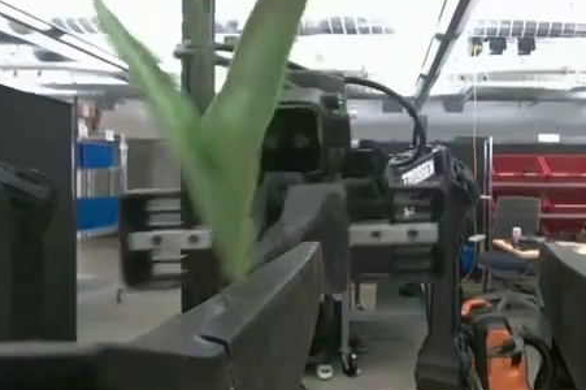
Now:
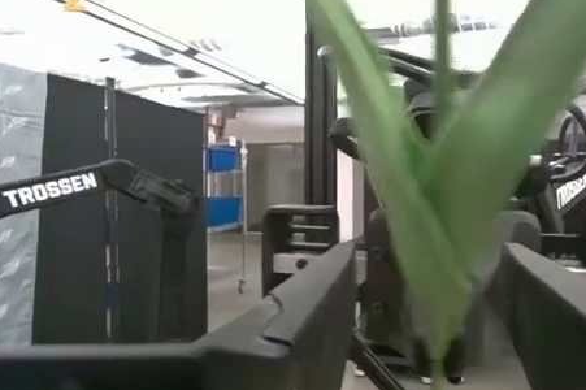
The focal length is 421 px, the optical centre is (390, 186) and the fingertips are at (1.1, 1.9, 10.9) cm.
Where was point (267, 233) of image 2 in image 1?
[123, 216]
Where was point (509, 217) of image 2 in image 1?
[323, 186]
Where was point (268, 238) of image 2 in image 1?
[124, 221]
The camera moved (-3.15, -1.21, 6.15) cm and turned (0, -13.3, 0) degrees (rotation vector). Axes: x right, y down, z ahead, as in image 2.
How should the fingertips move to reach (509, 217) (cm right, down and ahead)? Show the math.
In image 1: (323, 186)
Lens distortion: small
Corrected for the turn = (323, 186) rotated by (0, 13.3, 0) degrees = (421, 186)
Shift in x = 421 - 509 = -88 px
Pixels from centre = 421 - 390 = 31 px
Depth = (focal length * move right - pixels from centre * move ahead) / shift = (421 * (-3.15) - 31 * 6.15) / (-88) = (-1326.15 - 190.65) / (-88) = -1516.8 / (-88) = 17.2 cm
Right of the camera = (x - centre x) * depth / focal length = (509 - 390) * 17.2 / 421 = 4.9 cm
Down from the camera = (y - centre y) * depth / focal length = (217 - 186) * 17.2 / 421 = 1.3 cm
Offset = (right, down, depth) - fingertips = (4.9, 1.3, 17.2) - (1.1, 1.9, 10.9) = (3.8, -0.6, 6.3) cm
Is that point where the fingertips would close? no
